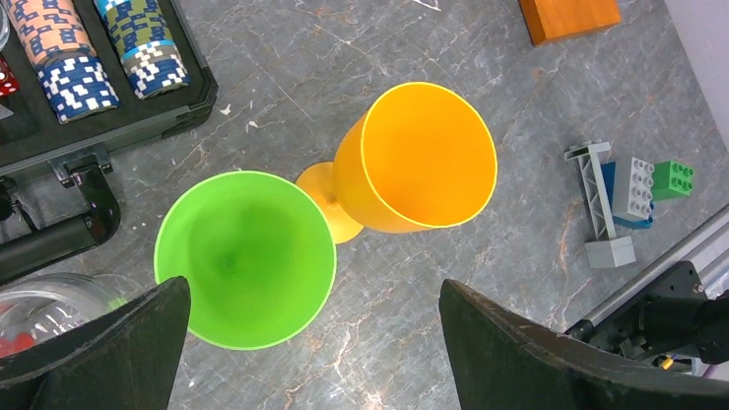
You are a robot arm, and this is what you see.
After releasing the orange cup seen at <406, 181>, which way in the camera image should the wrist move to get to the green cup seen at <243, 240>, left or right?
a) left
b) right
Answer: a) left
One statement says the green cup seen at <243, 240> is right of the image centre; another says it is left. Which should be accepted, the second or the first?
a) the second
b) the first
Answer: a) the second
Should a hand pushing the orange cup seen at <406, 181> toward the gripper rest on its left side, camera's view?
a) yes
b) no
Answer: b) no
